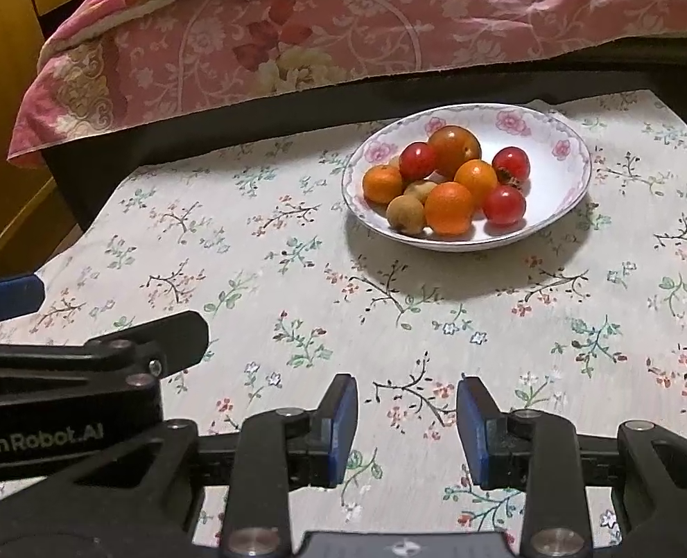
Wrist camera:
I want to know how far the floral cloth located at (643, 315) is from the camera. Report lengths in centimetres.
Estimated at 26.6 centimetres.
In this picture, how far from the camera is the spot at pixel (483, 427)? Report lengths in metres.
Estimated at 0.106 metres.
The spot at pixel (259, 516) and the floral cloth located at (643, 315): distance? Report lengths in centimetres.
About 27.4 centimetres apart.
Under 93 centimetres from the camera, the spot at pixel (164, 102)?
yes
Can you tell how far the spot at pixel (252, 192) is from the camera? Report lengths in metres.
It's about 0.457 metres away.
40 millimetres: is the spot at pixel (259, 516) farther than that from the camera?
yes
